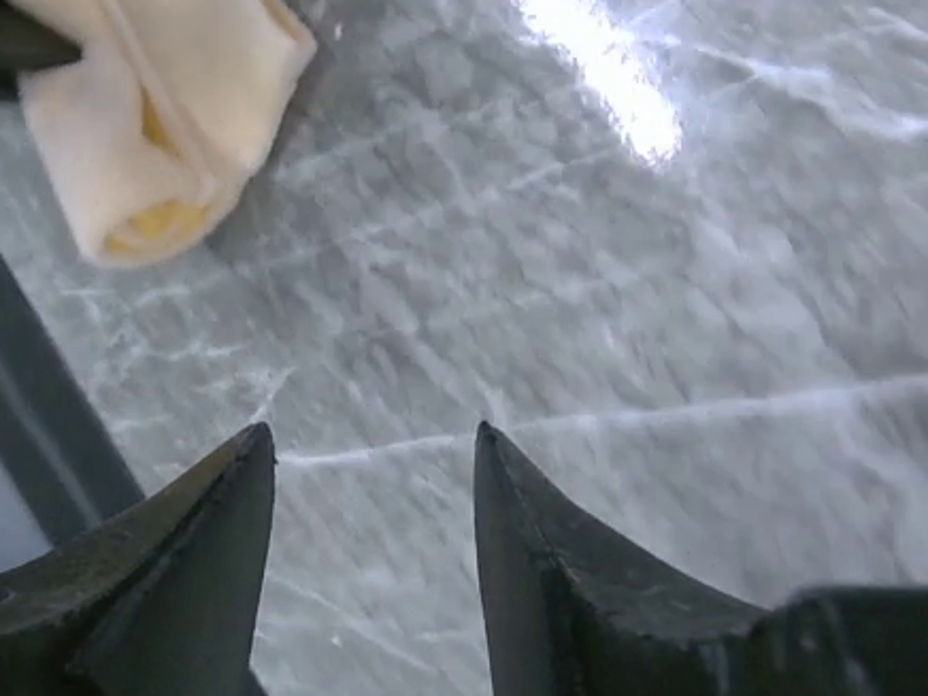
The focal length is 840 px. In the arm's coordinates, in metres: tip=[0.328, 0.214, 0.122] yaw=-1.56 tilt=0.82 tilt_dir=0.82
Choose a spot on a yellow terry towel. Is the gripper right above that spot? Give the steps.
Yellow terry towel: pixel (154, 133)
Where the gripper would land: (634, 299)
Gap right in the picture ≈ -0.174 m
Gap up in the picture ≈ 0.037 m
Picture right, in the arm's axes = (cos(yaw), sin(yaw)) = (cos(-1.56), sin(-1.56)) = (0.011, -1.000)
Picture up, in the arm's axes = (-sin(yaw), cos(yaw)) = (1.000, 0.011)
Move = gap right × picture right + gap up × picture up = -0.174 × (0.011, -1.000) + 0.037 × (1.000, 0.011) = (0.035, 0.174) m
Goal = tip + move = (0.328, 0.214) + (0.035, 0.174) = (0.363, 0.388) m
Distance to move = √(0.035² + 0.174²) = 0.177 m
Lined up (within 0.02 m)? 0.177 ≥ 0.02, so no
